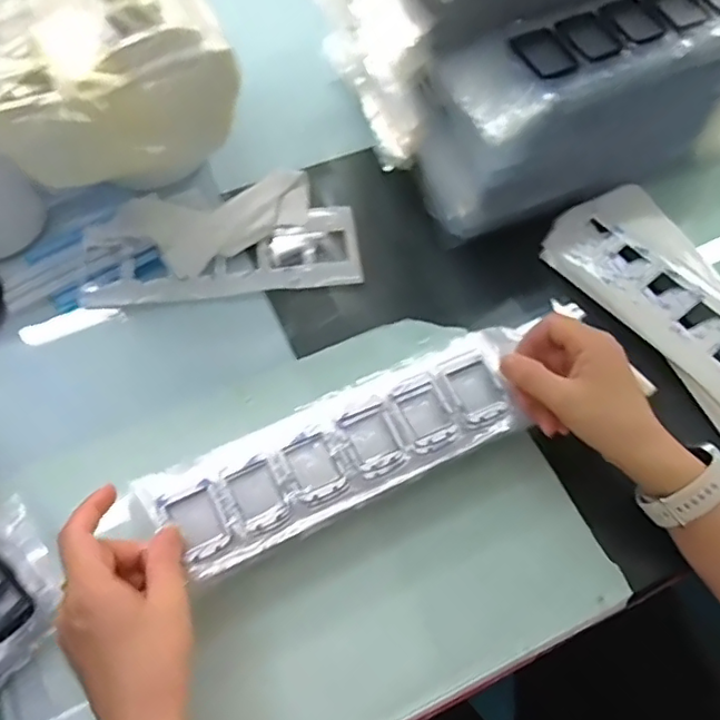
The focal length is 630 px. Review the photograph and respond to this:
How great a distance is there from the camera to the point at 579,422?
40.7 cm

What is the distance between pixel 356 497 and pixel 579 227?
0.32 m

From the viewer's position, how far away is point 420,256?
2.203ft

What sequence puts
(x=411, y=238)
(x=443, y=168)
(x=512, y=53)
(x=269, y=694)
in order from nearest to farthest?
1. (x=269, y=694)
2. (x=512, y=53)
3. (x=443, y=168)
4. (x=411, y=238)

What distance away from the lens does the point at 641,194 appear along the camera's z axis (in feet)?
1.86

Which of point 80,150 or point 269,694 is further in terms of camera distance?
point 80,150

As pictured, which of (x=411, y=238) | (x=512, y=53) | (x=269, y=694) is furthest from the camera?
(x=411, y=238)

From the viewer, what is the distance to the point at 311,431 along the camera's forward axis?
42.8cm

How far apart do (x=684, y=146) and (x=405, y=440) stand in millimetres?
398

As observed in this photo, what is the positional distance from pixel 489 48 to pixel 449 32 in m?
0.03

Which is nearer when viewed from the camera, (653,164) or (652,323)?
(652,323)

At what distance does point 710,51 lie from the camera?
0.49 metres

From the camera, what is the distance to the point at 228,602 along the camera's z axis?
1.321 feet

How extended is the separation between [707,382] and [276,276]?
35.7cm

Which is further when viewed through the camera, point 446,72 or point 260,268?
point 260,268

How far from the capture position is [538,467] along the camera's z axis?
454 mm

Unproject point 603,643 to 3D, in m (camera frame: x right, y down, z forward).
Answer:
(0.220, 0.255, 0.534)

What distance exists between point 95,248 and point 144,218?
4.9 centimetres

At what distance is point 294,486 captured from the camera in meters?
0.41

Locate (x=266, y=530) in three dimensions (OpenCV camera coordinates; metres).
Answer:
(-0.059, 0.109, 0.395)

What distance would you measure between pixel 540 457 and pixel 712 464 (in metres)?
0.12

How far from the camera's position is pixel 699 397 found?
1.550ft

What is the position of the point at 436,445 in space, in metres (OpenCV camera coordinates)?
(0.053, 0.059, 0.420)
